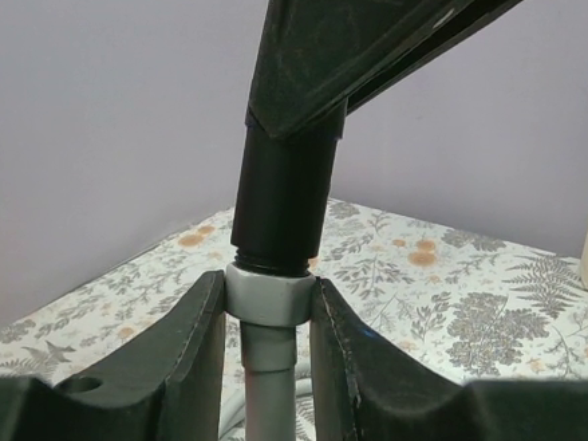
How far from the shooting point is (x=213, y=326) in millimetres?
102

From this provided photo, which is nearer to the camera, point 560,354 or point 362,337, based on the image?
point 362,337

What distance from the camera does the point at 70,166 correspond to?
27.61 inches

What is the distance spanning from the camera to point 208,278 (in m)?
0.14

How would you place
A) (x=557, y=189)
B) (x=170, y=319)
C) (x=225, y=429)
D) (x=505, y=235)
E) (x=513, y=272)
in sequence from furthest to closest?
(x=505, y=235)
(x=557, y=189)
(x=513, y=272)
(x=170, y=319)
(x=225, y=429)

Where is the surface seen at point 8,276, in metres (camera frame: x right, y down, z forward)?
(-0.371, 0.073, 0.665)

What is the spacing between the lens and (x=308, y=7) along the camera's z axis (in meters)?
0.12

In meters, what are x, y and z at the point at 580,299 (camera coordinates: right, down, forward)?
(0.345, 0.095, 0.641)

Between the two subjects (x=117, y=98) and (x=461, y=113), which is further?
(x=461, y=113)

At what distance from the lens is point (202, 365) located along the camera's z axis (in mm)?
83

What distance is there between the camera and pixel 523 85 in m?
0.73

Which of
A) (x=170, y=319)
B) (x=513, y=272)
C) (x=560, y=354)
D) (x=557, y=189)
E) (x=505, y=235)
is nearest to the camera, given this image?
(x=170, y=319)

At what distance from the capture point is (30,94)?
2.087ft

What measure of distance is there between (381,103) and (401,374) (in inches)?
32.75

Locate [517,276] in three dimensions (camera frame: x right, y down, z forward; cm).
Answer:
(29.2, 7.3, 69.4)

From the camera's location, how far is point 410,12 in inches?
4.28

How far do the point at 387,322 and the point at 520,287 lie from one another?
0.19 meters

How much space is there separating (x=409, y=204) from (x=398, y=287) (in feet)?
0.85

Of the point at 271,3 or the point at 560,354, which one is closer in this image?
the point at 271,3

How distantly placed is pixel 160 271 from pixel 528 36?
0.59 m

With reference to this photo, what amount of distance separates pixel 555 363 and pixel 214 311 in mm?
533

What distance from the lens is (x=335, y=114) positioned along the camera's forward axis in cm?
13.4

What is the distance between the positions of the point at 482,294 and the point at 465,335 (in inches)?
3.65
